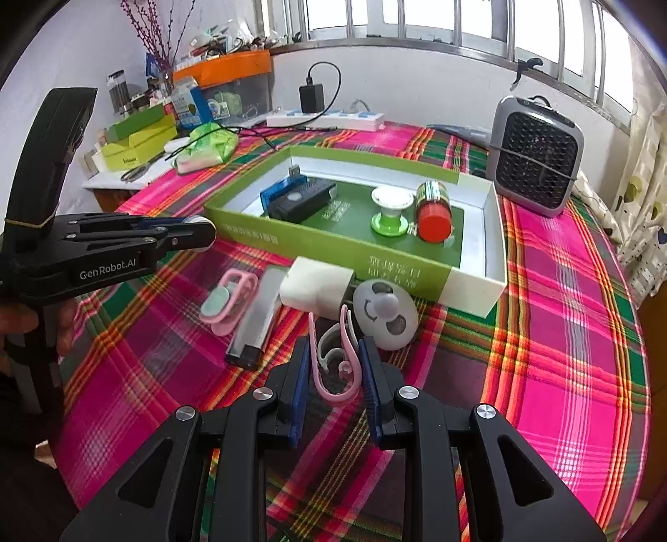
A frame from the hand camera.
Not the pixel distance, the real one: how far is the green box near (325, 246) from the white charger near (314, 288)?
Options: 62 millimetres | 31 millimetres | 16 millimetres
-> 31 millimetres
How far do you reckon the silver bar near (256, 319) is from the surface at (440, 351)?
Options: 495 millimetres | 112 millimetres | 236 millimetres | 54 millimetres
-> 112 millimetres
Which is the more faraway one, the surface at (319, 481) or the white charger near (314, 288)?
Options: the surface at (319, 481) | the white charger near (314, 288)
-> the white charger near (314, 288)
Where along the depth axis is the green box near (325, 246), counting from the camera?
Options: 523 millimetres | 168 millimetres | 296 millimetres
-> 168 millimetres
